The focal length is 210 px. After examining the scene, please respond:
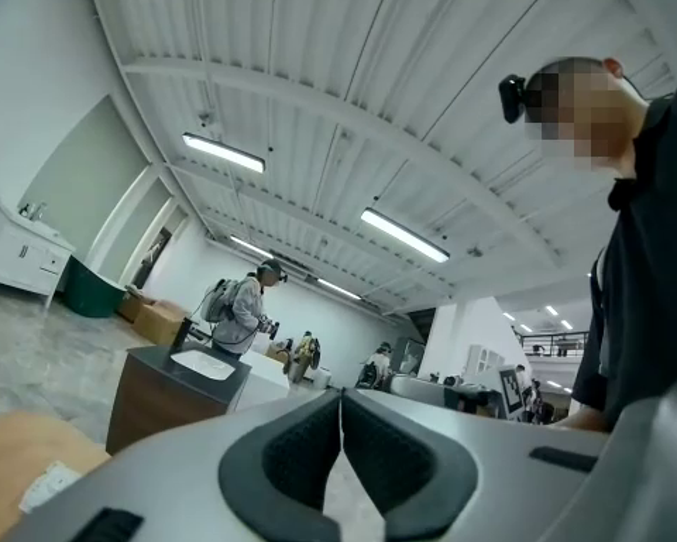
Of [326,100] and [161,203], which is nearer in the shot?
[326,100]

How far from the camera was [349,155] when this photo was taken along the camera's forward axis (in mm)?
2071

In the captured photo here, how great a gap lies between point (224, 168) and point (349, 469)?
14.091 ft

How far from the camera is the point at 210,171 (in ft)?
10.142

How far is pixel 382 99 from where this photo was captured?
1408 mm

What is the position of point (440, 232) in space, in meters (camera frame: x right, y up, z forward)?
(1.305, 0.510, 2.564)

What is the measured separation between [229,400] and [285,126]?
2.370m

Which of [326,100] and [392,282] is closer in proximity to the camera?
[326,100]

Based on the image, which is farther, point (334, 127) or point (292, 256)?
point (292, 256)

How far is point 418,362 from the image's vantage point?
14.484ft

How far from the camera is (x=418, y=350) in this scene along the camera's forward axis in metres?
4.470

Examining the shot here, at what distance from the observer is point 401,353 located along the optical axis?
4.475 metres

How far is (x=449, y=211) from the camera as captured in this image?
2.194 meters

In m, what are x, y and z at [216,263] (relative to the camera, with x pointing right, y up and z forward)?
(-2.994, 0.221, 4.829)

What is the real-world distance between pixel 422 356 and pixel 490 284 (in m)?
2.485

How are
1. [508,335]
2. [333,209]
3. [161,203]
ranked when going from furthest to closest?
1. [508,335]
2. [161,203]
3. [333,209]

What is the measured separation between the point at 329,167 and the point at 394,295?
11.333 feet

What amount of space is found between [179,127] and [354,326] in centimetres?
515.3

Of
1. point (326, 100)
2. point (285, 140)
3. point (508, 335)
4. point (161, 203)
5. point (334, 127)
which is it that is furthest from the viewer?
point (508, 335)

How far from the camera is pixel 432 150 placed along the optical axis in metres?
1.616

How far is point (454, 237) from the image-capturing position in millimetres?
2536

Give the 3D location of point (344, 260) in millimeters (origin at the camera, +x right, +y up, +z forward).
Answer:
(134, 230, 4530)

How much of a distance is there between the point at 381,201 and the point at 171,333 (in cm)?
387.2
